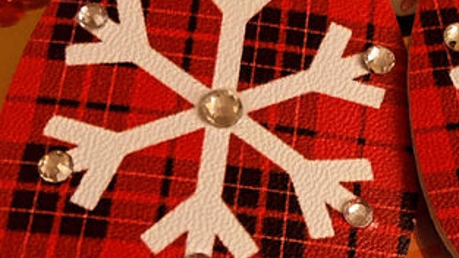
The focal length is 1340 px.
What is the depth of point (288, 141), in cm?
14.7
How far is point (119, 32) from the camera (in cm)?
14.8
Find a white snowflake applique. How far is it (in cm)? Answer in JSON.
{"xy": [217, 116], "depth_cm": 14.6}
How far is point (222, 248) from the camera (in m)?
0.14
